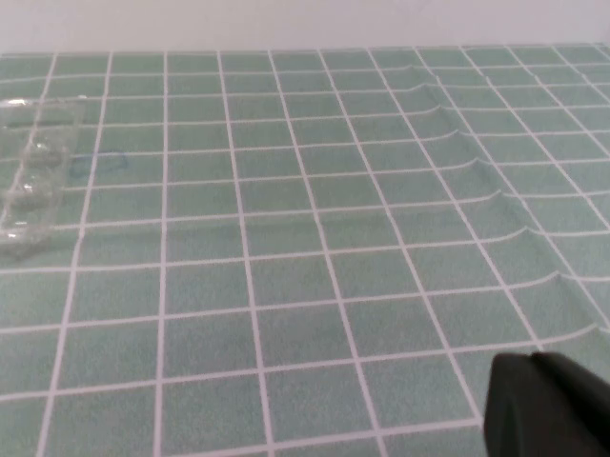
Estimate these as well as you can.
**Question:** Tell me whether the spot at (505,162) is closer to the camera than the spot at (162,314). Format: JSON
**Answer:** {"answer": false}

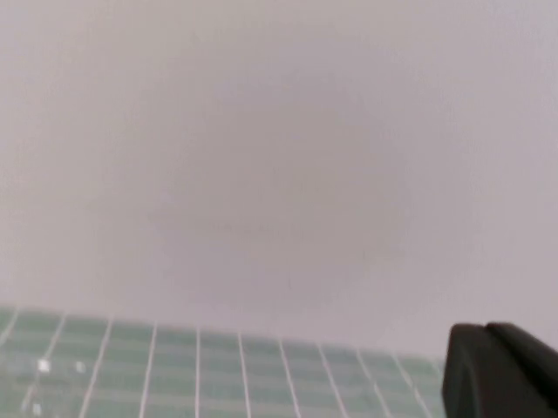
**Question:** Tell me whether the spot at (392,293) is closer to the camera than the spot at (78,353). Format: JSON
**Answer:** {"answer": false}

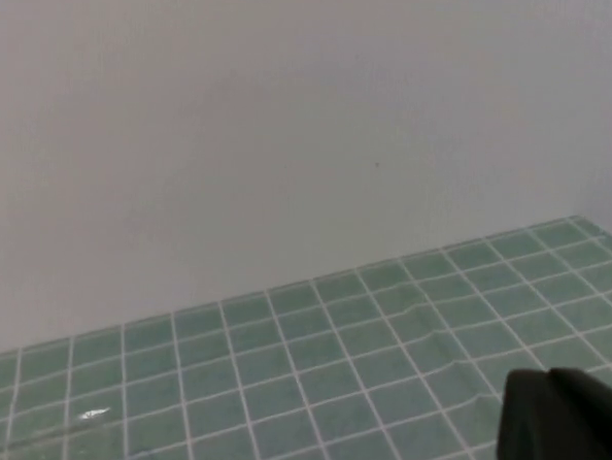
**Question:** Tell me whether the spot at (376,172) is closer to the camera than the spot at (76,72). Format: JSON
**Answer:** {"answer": false}

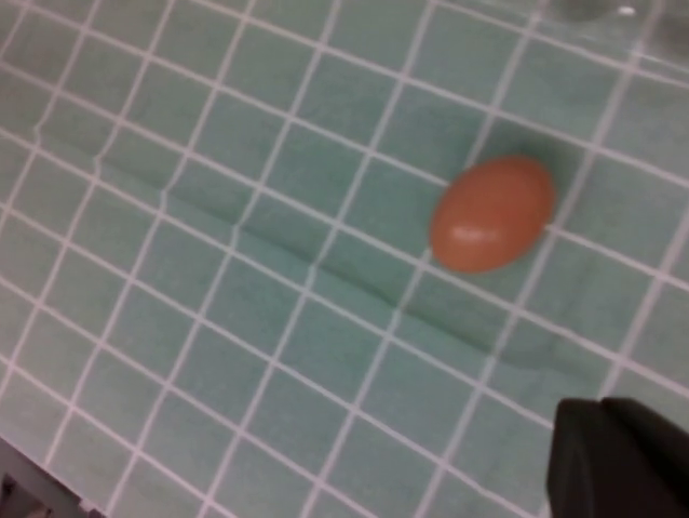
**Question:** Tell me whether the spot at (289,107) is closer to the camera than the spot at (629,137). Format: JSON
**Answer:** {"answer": false}

